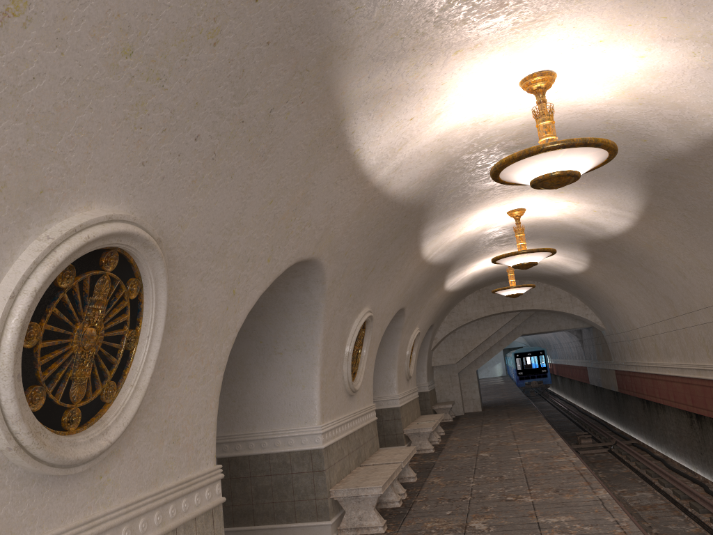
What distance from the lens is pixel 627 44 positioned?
4.64m

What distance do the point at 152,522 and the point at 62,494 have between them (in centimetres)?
81

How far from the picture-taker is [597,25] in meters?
4.40

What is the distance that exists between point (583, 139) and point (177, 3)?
316cm

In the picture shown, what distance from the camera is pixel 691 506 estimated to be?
33.3 feet

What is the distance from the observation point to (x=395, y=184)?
6240 mm

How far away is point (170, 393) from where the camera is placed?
12.4ft

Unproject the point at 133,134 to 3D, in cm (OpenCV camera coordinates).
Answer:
(-100, -60, 278)

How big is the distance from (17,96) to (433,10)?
251 cm

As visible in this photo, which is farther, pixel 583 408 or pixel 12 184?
pixel 583 408

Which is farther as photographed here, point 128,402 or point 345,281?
point 345,281

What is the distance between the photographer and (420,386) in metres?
18.6

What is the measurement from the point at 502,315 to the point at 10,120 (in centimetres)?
1873

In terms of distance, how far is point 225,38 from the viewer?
2897 mm

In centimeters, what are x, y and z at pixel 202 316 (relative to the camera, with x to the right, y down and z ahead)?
(-101, 32, 405)

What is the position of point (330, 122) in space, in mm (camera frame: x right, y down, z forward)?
(-180, -1003, 4267)

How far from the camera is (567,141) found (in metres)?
4.57

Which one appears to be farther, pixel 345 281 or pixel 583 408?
pixel 583 408

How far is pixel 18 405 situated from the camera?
243 cm

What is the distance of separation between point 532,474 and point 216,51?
8105mm

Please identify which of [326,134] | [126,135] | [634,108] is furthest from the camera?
[634,108]

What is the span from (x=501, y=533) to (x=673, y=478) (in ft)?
22.7

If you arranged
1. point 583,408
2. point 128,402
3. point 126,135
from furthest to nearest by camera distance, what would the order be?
point 583,408 > point 128,402 > point 126,135
